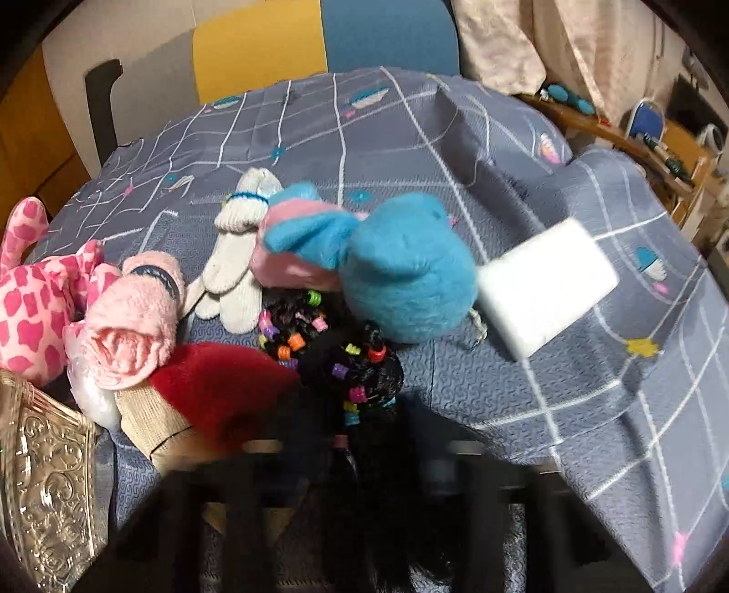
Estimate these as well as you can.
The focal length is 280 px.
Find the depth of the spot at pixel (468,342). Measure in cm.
14.9 cm
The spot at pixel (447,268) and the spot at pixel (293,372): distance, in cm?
7.6 cm
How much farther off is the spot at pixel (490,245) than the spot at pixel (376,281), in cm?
9.5 cm
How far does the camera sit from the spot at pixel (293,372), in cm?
11.7 cm
